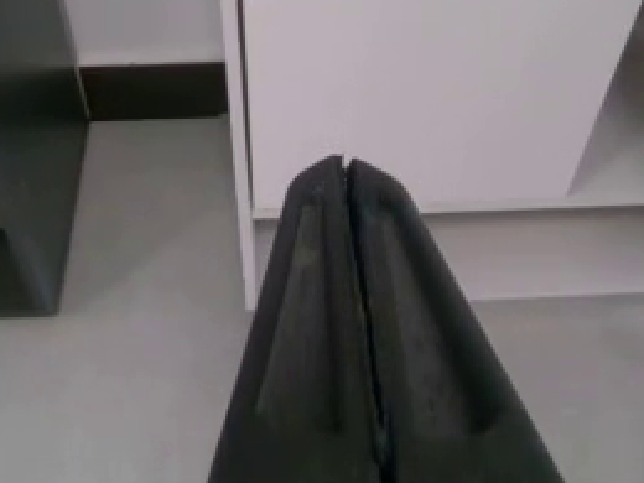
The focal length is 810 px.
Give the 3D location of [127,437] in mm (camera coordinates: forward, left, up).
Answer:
(635, 154, -154)

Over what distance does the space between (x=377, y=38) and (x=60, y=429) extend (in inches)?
15.44

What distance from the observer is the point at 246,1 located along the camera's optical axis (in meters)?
0.463

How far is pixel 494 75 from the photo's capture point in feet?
1.725

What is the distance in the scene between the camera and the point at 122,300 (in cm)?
71.6

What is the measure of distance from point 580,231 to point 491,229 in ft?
0.267

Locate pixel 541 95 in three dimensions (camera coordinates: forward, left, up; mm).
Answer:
(543, -145, 97)

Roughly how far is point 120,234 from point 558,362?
1.356 feet

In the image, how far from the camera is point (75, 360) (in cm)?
67.7

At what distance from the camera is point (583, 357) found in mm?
709

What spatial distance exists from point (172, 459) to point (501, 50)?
384 mm

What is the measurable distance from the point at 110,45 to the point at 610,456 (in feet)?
1.925

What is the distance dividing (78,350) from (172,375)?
0.086 metres

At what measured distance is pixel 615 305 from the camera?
745 millimetres

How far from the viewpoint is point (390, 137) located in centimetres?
56.1

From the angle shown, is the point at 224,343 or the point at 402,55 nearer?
the point at 402,55

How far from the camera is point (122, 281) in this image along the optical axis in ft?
2.388

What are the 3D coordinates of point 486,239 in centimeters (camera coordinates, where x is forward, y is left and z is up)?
(73.5, -14.6, 0.3)

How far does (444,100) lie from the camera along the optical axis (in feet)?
1.764
